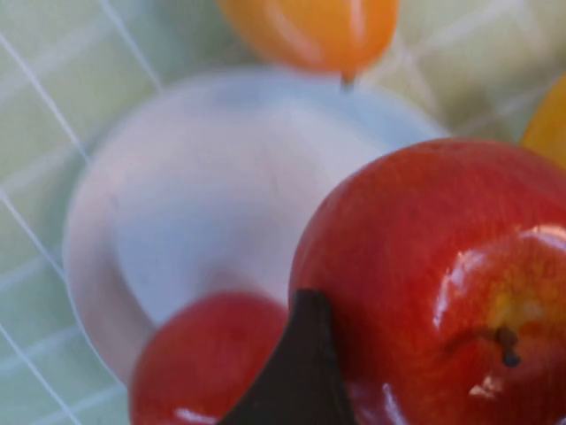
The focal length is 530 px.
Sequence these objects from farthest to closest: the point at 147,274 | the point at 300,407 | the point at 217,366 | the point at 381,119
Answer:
1. the point at 147,274
2. the point at 381,119
3. the point at 217,366
4. the point at 300,407

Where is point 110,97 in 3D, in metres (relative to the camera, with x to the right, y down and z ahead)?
(-0.076, -0.055, 0.242)

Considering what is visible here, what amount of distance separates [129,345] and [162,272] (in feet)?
0.13

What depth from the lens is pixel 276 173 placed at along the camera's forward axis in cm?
23.8

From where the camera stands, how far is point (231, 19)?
19.2 cm

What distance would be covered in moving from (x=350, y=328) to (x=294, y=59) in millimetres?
117

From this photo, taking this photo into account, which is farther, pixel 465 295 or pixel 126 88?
pixel 126 88

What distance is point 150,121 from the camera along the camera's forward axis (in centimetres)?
22.7

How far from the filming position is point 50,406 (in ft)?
0.95

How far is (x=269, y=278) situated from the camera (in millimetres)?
251

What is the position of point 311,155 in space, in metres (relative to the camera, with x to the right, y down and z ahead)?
(0.014, -0.028, 0.234)

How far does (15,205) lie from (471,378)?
236 millimetres

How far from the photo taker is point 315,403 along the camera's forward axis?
0.07 meters

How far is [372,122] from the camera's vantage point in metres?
0.23

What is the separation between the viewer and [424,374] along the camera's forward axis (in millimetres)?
89

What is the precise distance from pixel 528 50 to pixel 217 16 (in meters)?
0.13

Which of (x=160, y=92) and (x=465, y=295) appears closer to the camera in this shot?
(x=465, y=295)

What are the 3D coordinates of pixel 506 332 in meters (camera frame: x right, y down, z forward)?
(0.038, 0.019, 0.091)

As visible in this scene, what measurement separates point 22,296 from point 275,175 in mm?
145

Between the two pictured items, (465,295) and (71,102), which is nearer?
(465,295)

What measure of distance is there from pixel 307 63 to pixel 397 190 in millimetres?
100

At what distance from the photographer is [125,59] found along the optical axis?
0.778ft

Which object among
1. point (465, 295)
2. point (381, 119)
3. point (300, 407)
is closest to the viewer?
point (300, 407)
